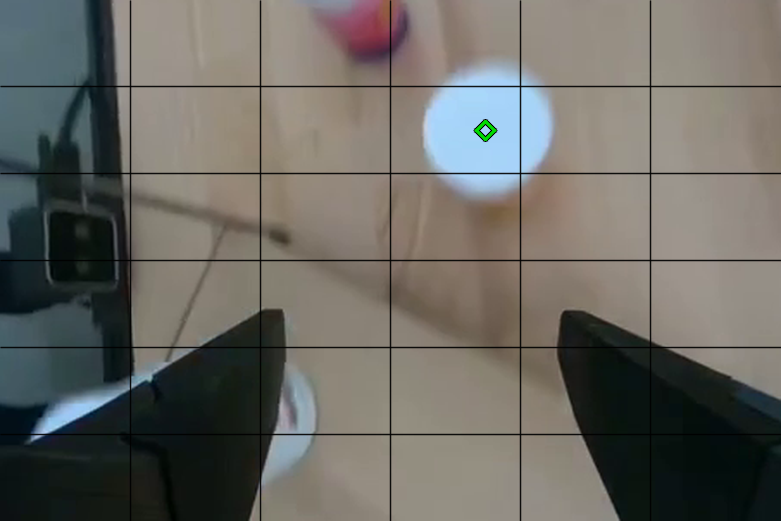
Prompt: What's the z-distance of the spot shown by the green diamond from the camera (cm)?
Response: 19.5 cm.

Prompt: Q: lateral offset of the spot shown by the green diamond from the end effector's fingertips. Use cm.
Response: Right: 2.8 cm.

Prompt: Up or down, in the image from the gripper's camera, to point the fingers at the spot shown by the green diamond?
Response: Up.

